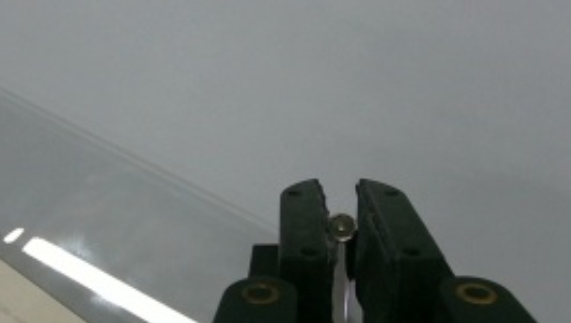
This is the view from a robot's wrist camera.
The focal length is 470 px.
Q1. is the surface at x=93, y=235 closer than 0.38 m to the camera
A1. Yes.

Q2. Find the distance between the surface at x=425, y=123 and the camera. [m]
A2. Around 0.163 m.

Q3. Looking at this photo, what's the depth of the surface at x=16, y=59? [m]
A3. Around 0.203 m.

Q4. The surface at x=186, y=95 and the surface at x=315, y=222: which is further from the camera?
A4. The surface at x=186, y=95.

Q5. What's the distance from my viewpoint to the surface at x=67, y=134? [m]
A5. Around 0.183 m.

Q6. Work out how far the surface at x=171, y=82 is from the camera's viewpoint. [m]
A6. Around 0.186 m.

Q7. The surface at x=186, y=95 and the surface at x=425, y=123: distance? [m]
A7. Around 0.090 m.

